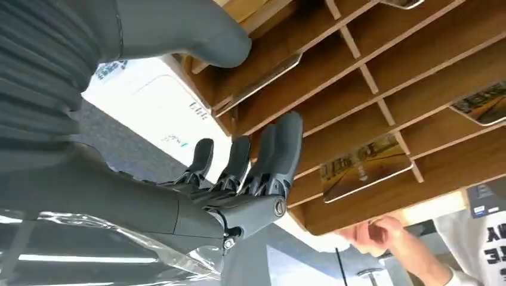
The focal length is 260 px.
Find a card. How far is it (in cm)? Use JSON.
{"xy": [375, 162], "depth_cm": 15.8}
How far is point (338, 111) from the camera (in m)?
0.172
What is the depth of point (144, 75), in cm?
21.8
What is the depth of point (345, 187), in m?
0.156
